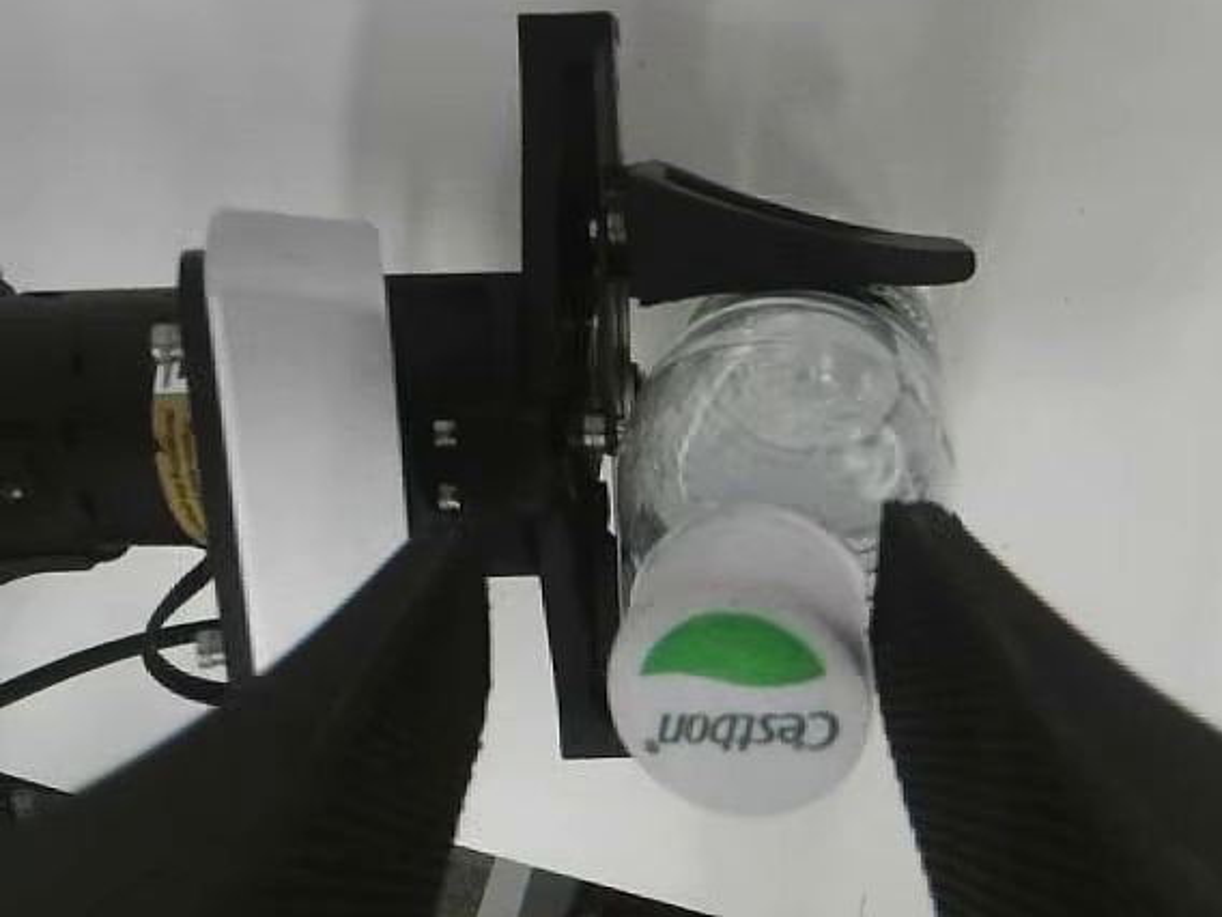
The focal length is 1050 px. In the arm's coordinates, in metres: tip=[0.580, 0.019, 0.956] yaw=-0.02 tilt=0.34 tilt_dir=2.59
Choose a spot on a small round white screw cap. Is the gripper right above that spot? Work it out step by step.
Small round white screw cap: pixel (743, 692)
Spot straight below the gripper: (702, 552)
Gap right in the image ≈ 0.006 m
Gap up in the image ≈ -0.014 m
Image right, in the arm's axes = (cos(yaw), sin(yaw)) = (cos(-0.02), sin(-0.02)) = (1.000, -0.020)
Image up, in the arm's axes = (-sin(yaw), cos(yaw)) = (0.020, 1.000)
Move = gap right × image right + gap up × image up = 0.006 × (1.000, -0.020) + (-0.014) × (0.020, 1.000) = (0.006, -0.014) m
New position = tip + move = (0.580, 0.019) + (0.006, -0.014) = (0.586, 0.005) m
Length of the move = √(0.006² + (-0.014)²) = 0.015 m
Lined up (within 0.02 m)? 0.015 < 0.02, so yes
